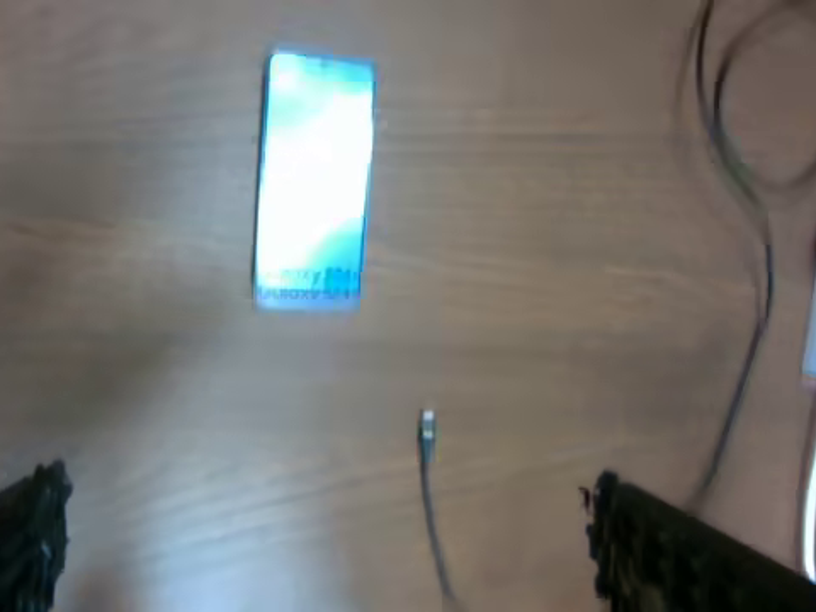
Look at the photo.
How far in the gripper's pointing direction does the phone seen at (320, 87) lie beyond the fingertips? -> 13 inches
